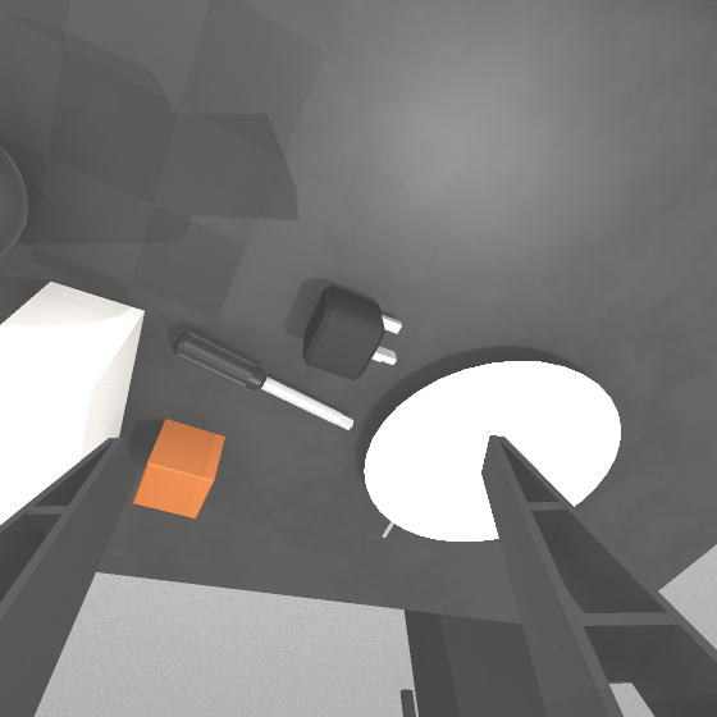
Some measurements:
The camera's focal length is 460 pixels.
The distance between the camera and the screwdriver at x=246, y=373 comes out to 27.5 centimetres.
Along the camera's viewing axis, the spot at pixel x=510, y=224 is 25.0 centimetres out.
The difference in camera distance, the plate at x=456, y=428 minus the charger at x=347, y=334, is 8.8 centimetres.
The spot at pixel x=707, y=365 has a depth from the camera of 31.3 centimetres.
